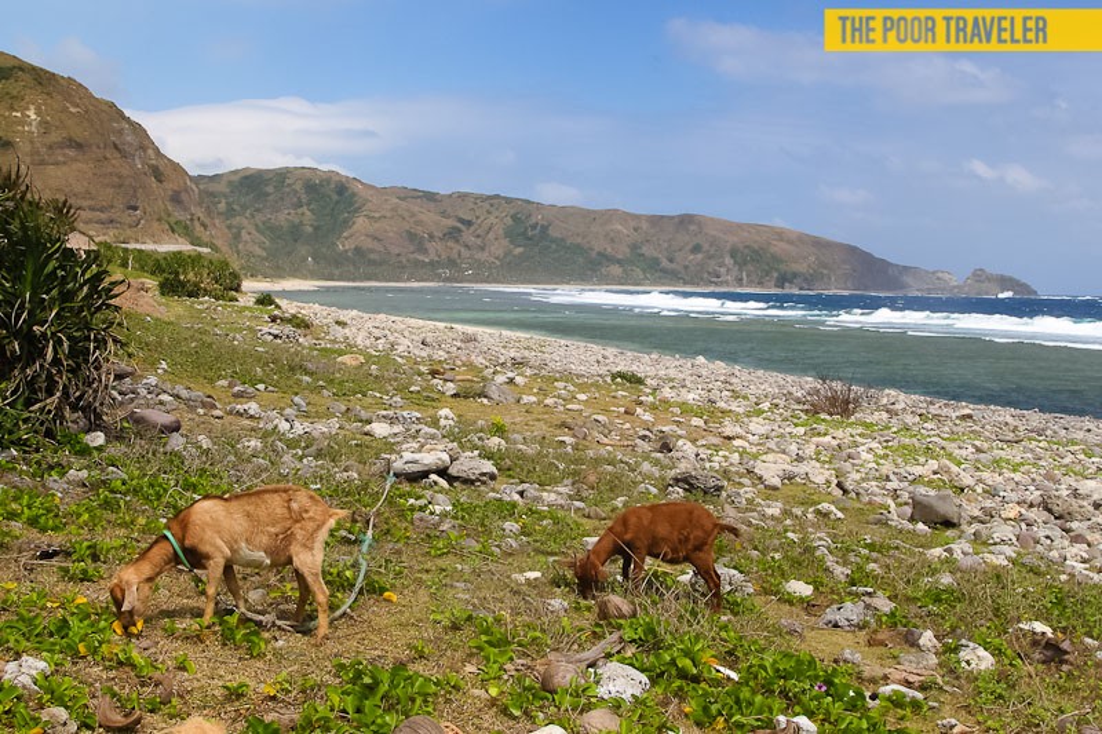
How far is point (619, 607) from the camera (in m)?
6.059
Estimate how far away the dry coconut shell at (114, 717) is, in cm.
406.2
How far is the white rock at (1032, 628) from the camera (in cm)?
660.2
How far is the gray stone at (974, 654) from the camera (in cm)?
598.8
